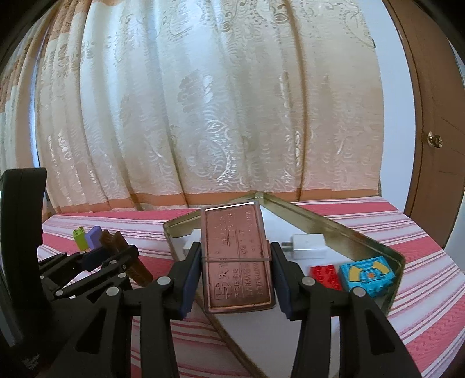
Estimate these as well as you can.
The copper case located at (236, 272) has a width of 42 millimetres.
